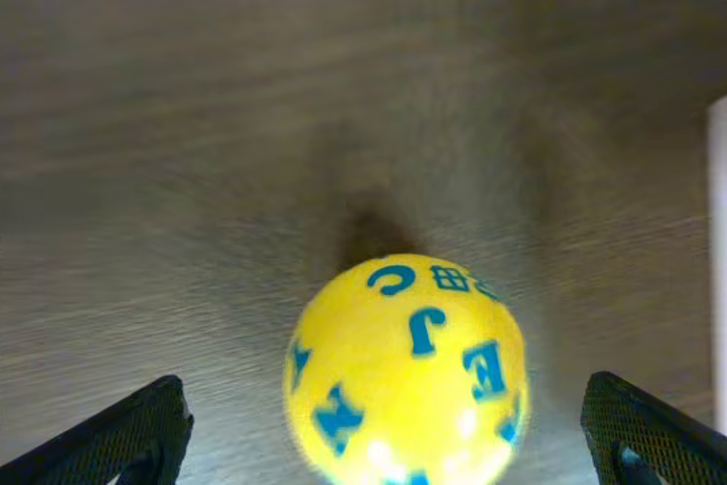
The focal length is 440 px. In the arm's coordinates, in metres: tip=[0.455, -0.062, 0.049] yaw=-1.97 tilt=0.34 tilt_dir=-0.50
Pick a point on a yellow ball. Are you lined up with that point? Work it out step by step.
Yellow ball: at (408, 390)
Spot straight below the gripper: (386, 398)
Gap right in the image ≈ 0.004 m
Gap up in the image ≈ 0.004 m
Image right, in the arm's axes = (cos(yaw), sin(yaw)) = (cos(-1.97), sin(-1.97)) = (-0.389, -0.921)
Image up, in the arm's axes = (-sin(yaw), cos(yaw)) = (0.921, -0.389)
Move = gap right × image right + gap up × image up = 0.004 × (-0.389, -0.921) + 0.004 × (0.921, -0.389) = (0.002, -0.005) m
Target = tip + move = (0.455, -0.062) + (0.002, -0.005) = (0.457, -0.067) m
Length of the move = √(0.002² + (-0.005)²) = 0.005 m
Lined up (within 0.02 m)? 0.005 < 0.02, so yes
